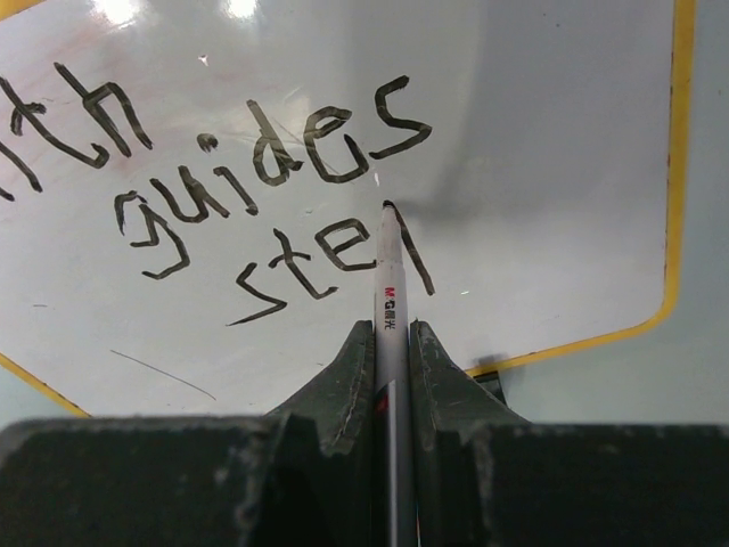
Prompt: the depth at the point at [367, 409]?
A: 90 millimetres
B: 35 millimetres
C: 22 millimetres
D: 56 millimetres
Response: A

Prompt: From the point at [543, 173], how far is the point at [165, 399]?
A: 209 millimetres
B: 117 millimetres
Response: A

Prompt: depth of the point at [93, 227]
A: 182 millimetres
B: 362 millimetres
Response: A

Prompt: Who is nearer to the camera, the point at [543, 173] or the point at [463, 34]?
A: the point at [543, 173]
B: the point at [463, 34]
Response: B

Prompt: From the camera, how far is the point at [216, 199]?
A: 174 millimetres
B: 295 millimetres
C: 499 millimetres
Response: A

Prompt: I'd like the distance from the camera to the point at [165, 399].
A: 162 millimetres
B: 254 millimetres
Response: B

